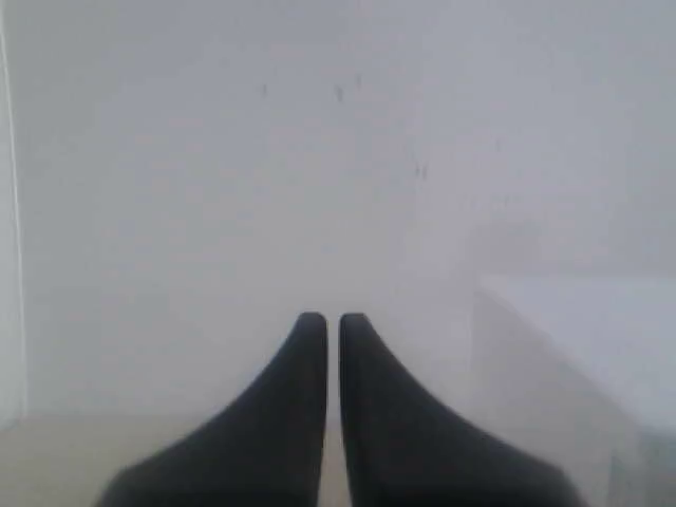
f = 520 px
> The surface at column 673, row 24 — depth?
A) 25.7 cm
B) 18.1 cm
A
